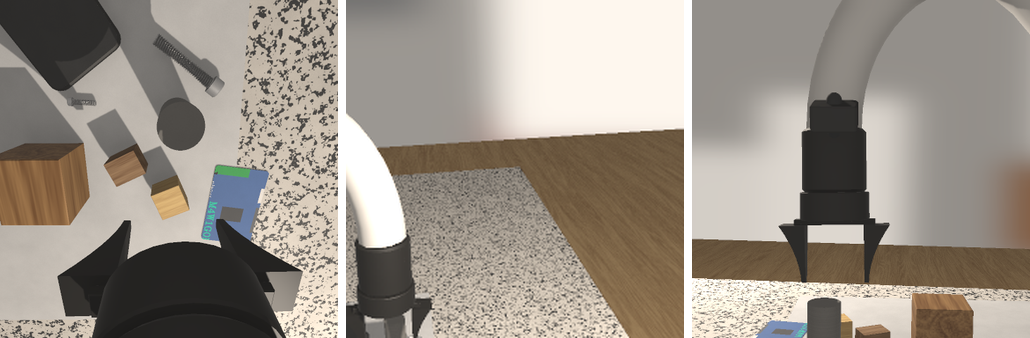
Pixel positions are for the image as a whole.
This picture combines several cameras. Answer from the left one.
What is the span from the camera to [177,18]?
0.652ft

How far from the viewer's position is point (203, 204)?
253mm

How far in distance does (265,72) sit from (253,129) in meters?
0.050

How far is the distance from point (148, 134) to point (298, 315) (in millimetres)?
291

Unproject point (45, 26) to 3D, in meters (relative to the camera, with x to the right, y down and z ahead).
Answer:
(-0.099, -0.114, 0.192)

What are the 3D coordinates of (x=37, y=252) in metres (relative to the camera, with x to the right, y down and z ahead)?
(-0.149, 0.094, 0.271)

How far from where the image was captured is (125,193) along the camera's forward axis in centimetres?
24.9

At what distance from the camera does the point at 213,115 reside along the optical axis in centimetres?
22.4

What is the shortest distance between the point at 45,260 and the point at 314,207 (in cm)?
30.1

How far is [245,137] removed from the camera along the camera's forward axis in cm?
23.1

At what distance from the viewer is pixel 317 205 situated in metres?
0.255

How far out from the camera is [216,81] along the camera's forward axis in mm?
201

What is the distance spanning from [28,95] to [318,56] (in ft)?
0.844

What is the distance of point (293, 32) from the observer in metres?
0.203
